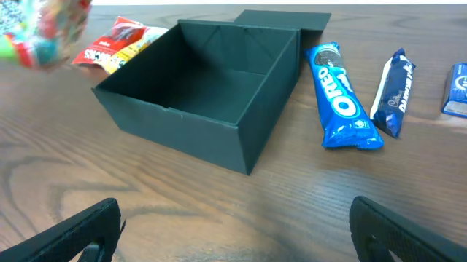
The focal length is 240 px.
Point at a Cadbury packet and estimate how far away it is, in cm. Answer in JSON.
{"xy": [391, 99], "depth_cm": 26.6}
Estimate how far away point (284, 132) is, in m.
0.292
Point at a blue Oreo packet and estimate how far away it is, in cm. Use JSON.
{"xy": [351, 131], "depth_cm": 24.0}
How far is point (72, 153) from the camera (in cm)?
32.7
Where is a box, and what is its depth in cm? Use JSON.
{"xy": [454, 100], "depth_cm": 25.9}
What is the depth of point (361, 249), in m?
0.085
